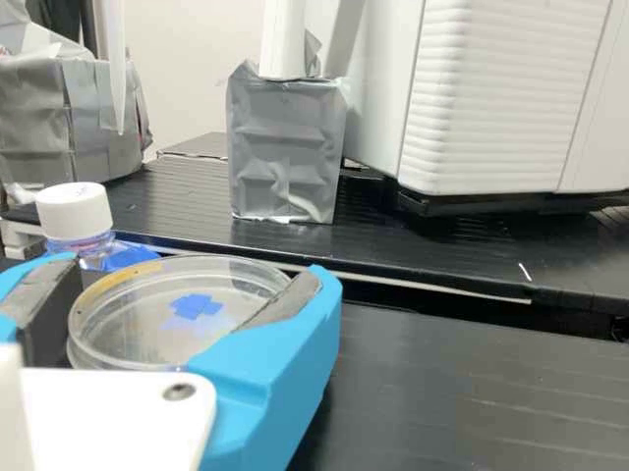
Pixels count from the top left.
(1) Pixel 527,276 vs pixel 184,389: is the first one nearer the camera?
(1) No (2) Yes
Solution: 1
(2) Pixel 165,226 vs pixel 440,58: is the first one nearer the camera?
(1) Yes (2) No
Solution: 2
(3) I'd like to know the distance between pixel 165,226 and pixel 527,276.
(1) 169 millimetres (2) 272 millimetres
Solution: 2
